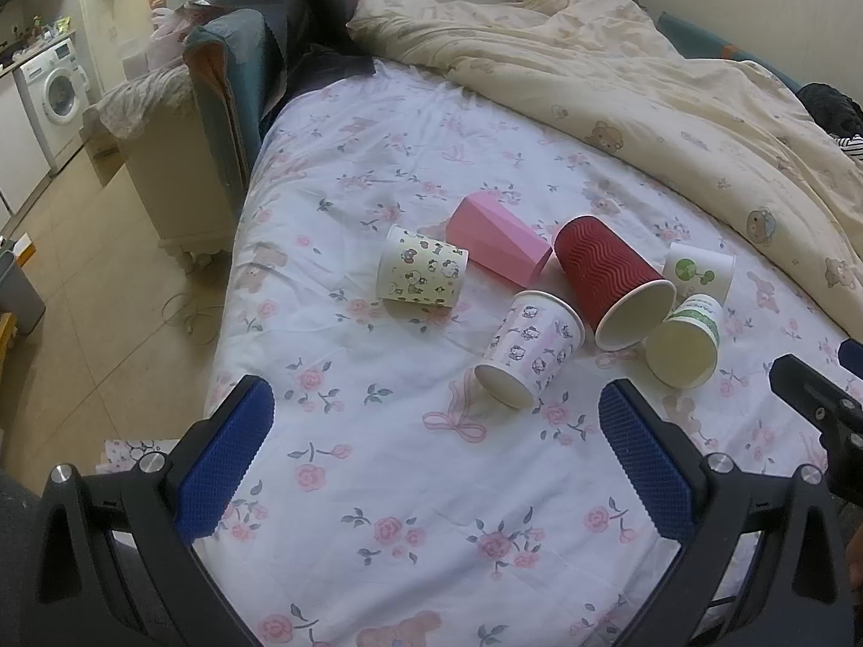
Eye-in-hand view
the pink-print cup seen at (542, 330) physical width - 2.2 inches.
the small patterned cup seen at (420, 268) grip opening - 2.7 inches.
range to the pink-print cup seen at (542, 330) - 10.6 inches.
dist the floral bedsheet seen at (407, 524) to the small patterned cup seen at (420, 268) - 7.8 inches.
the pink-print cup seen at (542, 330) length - 3.5 inches.
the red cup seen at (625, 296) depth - 11.2 inches.
